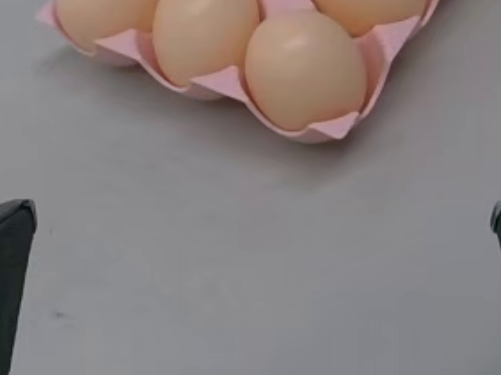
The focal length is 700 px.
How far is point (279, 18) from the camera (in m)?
0.230
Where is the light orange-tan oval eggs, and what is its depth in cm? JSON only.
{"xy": [304, 66], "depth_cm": 22.0}
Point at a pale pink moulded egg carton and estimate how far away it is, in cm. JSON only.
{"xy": [384, 39], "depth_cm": 22.9}
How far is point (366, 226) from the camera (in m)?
0.217
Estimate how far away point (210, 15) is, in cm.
23.6
